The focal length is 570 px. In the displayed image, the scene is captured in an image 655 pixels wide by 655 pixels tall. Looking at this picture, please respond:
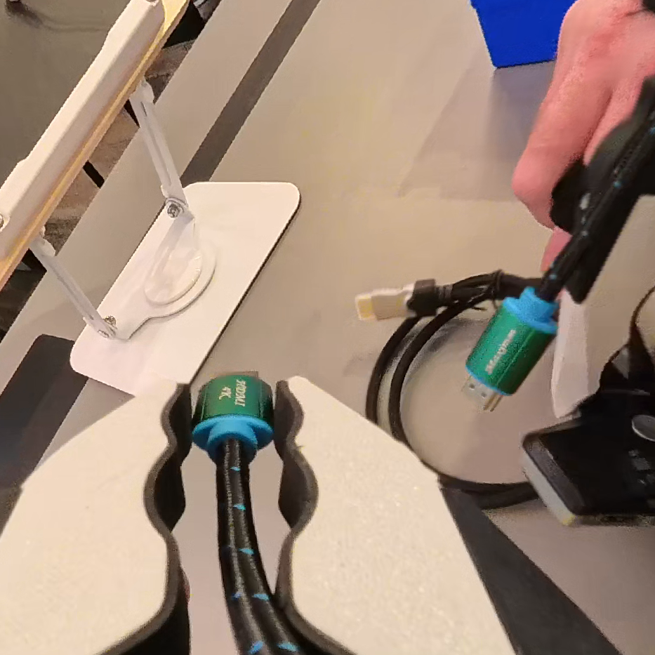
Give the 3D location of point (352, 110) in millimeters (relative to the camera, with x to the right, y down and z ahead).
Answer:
(12, -181, 552)

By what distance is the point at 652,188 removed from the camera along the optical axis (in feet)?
0.694

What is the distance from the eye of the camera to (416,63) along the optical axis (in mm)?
551

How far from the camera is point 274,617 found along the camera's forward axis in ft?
0.222

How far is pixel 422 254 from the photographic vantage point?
16.40 inches

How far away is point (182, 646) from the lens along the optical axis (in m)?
0.069

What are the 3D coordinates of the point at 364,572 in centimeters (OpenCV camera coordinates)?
(0.5, 3.4, 7.4)

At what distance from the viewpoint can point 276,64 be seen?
66.1 cm

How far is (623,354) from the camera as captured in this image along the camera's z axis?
300mm

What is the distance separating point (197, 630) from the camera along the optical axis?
304 mm

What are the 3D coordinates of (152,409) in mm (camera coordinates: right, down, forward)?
(-36, 17, 107)

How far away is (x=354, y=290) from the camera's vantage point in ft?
1.381
